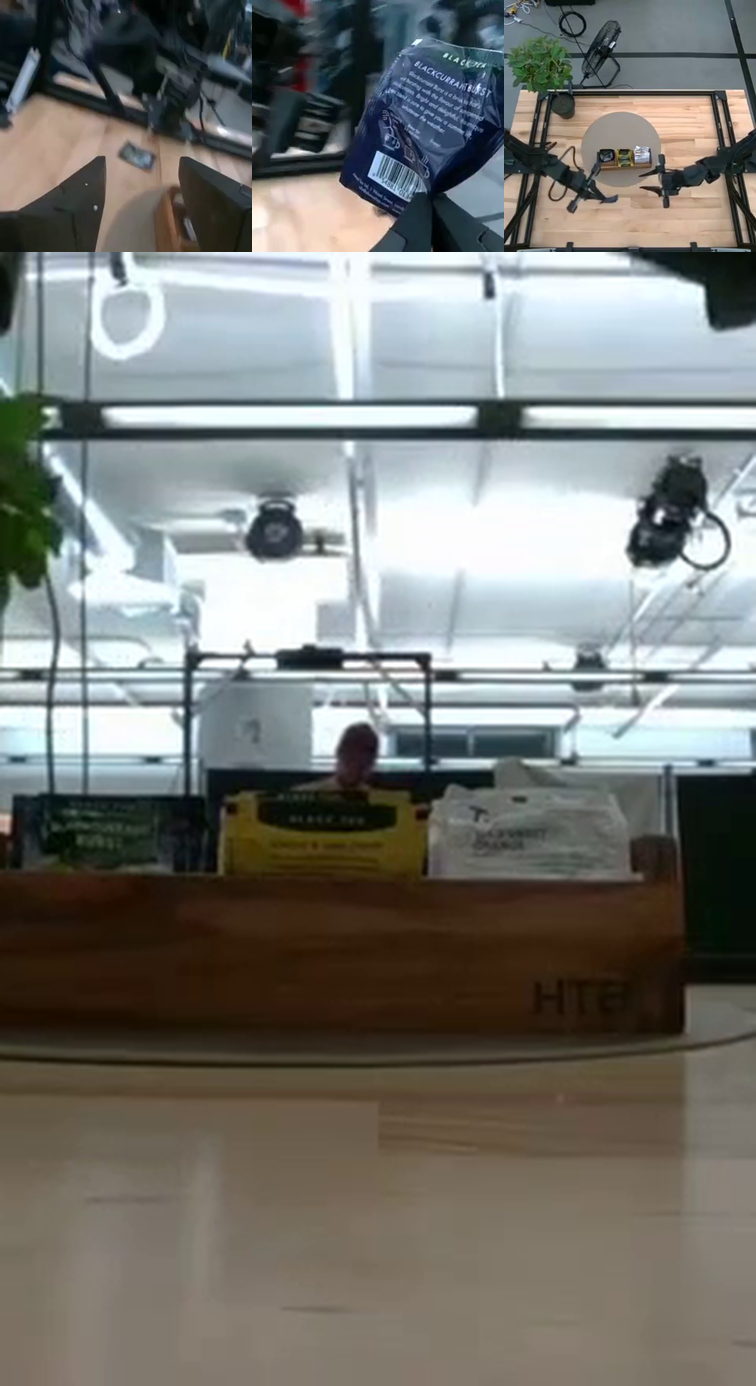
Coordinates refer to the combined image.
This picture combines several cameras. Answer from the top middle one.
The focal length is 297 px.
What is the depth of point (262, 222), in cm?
45.9
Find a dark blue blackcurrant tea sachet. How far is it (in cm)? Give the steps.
Position in the image: (435, 118)
Opposite edges: (373, 203), (487, 49)
Size in pixels = √((487 − 373)² + (203 − 49)²) = 192 px
Real size ≈ 7.2 cm
Depth = focal length × real size ÷ size in pixels = 297 × 7.2 ÷ 192 = 11.1 cm
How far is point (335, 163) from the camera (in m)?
0.650
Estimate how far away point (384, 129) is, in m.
0.117
